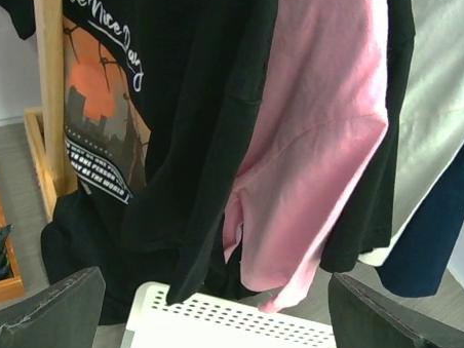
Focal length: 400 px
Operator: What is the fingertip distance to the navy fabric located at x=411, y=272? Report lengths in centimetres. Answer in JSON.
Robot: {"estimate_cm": 39}
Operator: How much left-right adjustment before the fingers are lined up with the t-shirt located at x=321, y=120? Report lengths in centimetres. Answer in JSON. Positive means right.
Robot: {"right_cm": 7}
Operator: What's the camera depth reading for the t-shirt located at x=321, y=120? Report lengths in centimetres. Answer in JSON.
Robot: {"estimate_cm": 28}
